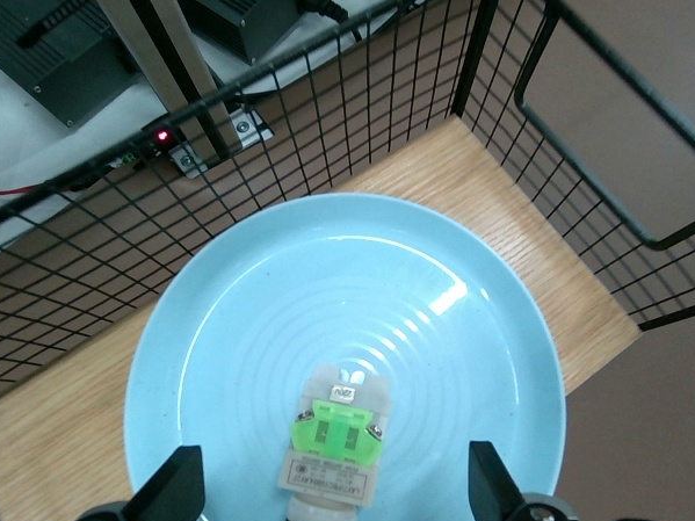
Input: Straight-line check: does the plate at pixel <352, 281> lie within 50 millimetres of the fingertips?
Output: No.
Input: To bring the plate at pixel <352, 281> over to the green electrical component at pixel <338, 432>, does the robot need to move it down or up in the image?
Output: Down.
